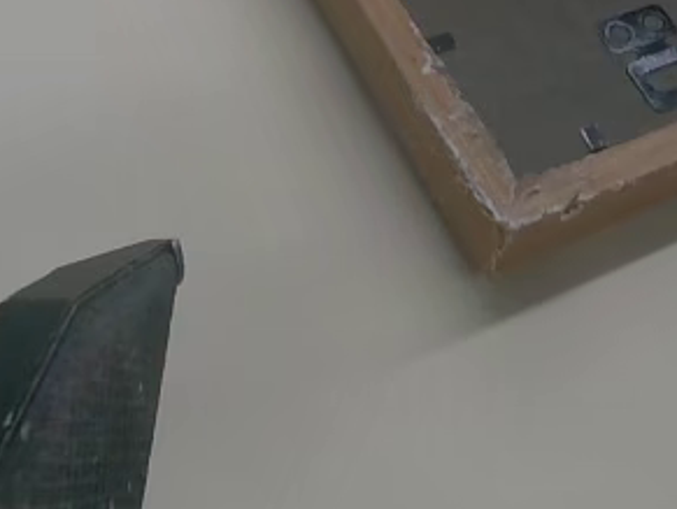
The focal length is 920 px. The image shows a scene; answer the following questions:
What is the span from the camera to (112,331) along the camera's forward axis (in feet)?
0.271

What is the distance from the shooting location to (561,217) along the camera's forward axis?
0.193 meters

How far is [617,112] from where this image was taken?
20.4 centimetres

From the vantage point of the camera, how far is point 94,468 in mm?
76

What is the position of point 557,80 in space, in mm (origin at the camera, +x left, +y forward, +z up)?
(-51, 208, 40)

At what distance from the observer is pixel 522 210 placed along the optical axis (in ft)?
0.617

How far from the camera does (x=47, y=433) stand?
0.069 meters

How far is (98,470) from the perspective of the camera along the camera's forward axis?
0.077m

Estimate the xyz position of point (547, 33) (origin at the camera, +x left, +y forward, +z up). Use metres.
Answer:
(-0.050, 0.215, 0.053)

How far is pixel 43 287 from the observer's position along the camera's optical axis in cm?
8.4

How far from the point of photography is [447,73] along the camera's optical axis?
206 millimetres

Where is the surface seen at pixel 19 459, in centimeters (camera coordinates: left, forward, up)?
(2.2, 6.5, -1.4)
